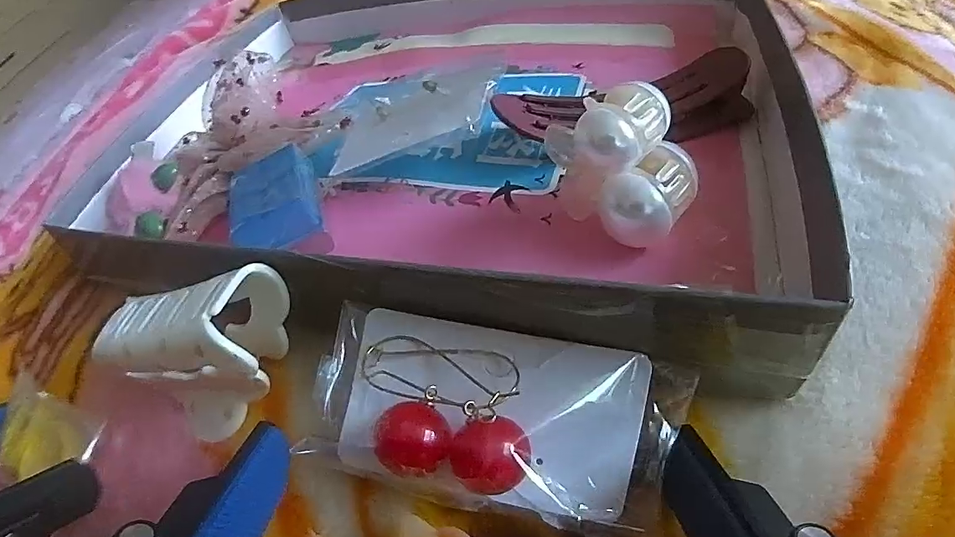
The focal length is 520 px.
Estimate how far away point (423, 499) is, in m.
0.115
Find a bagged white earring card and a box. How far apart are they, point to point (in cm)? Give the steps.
Bagged white earring card: pixel (475, 418), depth ~ 11.0 cm
Box: pixel (754, 335), depth ~ 9.4 cm
Difference in the image plane ~ 6.0 cm
Depth difference = 11.0 - 9.4 = 1.6 cm
Straight-line distance = sqrt(difference in the image plane**2 + depth difference**2) = sqrt(6.0**2 + 1.6**2) = 6.2 cm
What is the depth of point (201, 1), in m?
0.670
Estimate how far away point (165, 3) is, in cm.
85.5
